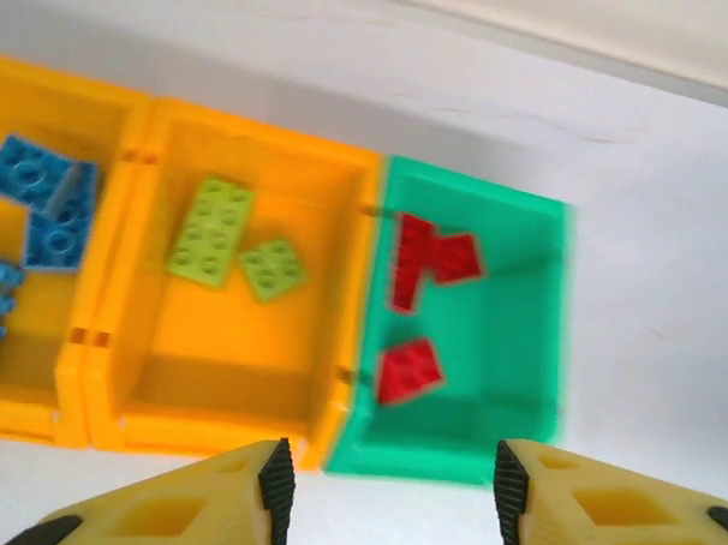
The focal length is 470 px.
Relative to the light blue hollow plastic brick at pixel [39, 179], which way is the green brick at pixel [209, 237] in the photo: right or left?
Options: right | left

right

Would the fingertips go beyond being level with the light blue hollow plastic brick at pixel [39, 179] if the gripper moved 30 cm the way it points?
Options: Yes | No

Yes

